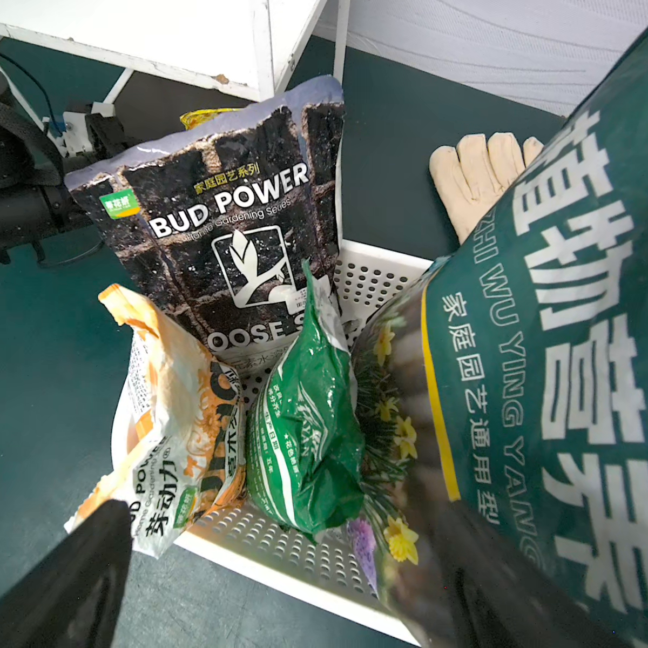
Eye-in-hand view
gripper advance to level with the green bag at pixel (303, 428): 85 millimetres.
the green bag at pixel (303, 428) offset from gripper (L/R): Right by 14 millimetres.
